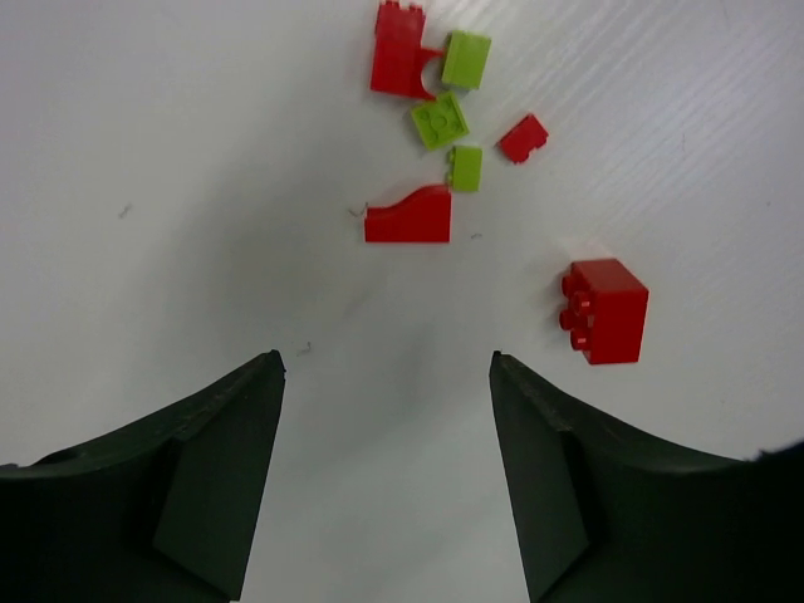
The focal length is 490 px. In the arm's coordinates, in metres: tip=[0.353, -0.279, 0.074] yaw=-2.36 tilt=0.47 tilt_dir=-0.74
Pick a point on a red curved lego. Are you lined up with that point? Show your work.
Red curved lego: at (420, 219)
Spot straight below the gripper: (393, 285)
Gap right in the picture ≈ 0.010 m
Gap up in the picture ≈ 0.032 m
Picture right, in the arm's axes = (cos(yaw), sin(yaw)) = (cos(-2.36), sin(-2.36)) = (-0.710, -0.704)
Picture up, in the arm's axes = (-sin(yaw), cos(yaw)) = (0.704, -0.710)
Move = gap right * picture right + gap up * picture up = 0.010 * (-0.710, -0.704) + 0.032 * (0.704, -0.710) = (0.015, -0.030) m
New position = tip + move = (0.353, -0.279) + (0.015, -0.030) = (0.368, -0.309) m
Length of the move = sqrt(0.015^2 + (-0.030)^2) = 0.034 m
Lined up (within 0.02 m)? 0.034 >= 0.02, so no
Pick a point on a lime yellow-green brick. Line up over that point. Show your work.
Lime yellow-green brick: at (440, 119)
Spot straight below the gripper: (393, 285)
Gap right in the picture ≈ 0.017 m
Gap up in the picture ≈ 0.067 m
Picture right, in the arm's axes = (cos(yaw), sin(yaw)) = (cos(-2.36), sin(-2.36)) = (-0.710, -0.704)
Picture up, in the arm's axes = (-sin(yaw), cos(yaw)) = (0.704, -0.710)
Move = gap right * picture right + gap up * picture up = 0.017 * (-0.710, -0.704) + 0.067 * (0.704, -0.710) = (0.035, -0.060) m
New position = tip + move = (0.353, -0.279) + (0.035, -0.060) = (0.388, -0.339) m
Length of the move = sqrt(0.035^2 + (-0.060)^2) = 0.069 m
Lined up to begin with (within 0.02 m)? 0.069 >= 0.02, so no
